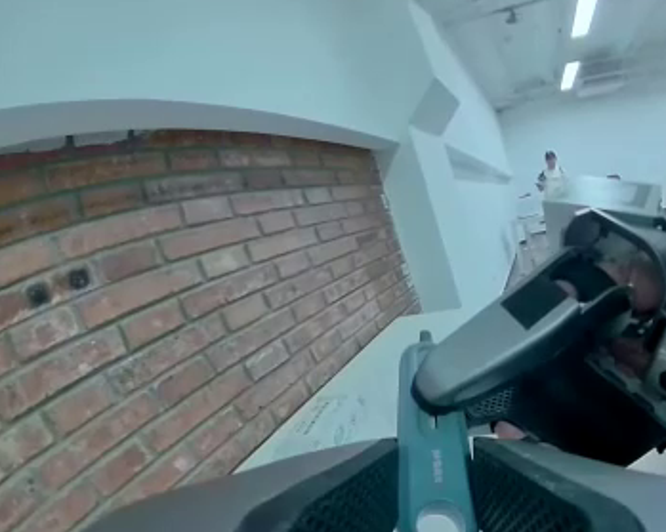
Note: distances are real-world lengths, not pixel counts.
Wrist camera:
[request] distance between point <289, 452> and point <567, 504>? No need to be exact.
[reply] Roughly 451 mm.
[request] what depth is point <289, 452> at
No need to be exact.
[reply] Roughly 407 mm.
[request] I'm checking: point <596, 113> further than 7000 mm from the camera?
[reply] No.
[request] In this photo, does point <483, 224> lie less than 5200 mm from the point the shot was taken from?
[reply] Yes.
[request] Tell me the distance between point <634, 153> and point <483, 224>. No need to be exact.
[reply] Roughly 3682 mm.
